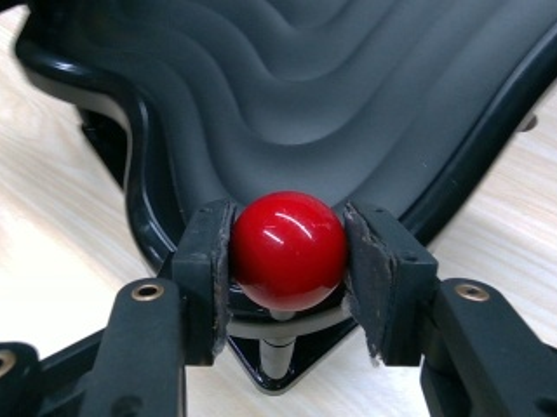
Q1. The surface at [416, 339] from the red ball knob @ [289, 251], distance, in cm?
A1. Approximately 3cm.

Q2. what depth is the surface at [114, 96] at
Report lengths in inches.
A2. The camera is 7in from the surface at [114, 96].

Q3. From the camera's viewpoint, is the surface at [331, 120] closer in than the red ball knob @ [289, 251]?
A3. nope

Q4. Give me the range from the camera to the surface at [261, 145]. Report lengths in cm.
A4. 18cm or so.

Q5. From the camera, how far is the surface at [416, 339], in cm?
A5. The surface at [416, 339] sits about 8cm away.

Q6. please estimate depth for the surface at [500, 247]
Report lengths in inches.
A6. 10in or so.

